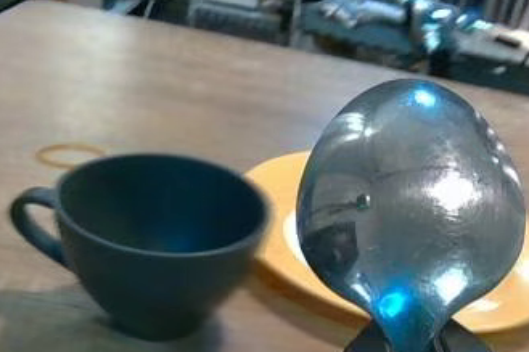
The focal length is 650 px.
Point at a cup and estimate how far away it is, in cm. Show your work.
Position in the image: (153, 240)
Opposite edges: (86, 162), (226, 297)
Apparent size = sqrt((226 - 86)^2 + (297 - 162)^2) = 194 px
Actual size: about 9.4 cm
Distance = focal length * actual size / apparent size = 650 * 9.4 / 194 = 31.5 cm
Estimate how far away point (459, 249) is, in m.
0.113
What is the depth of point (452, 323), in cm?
10.3
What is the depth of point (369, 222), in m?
0.116
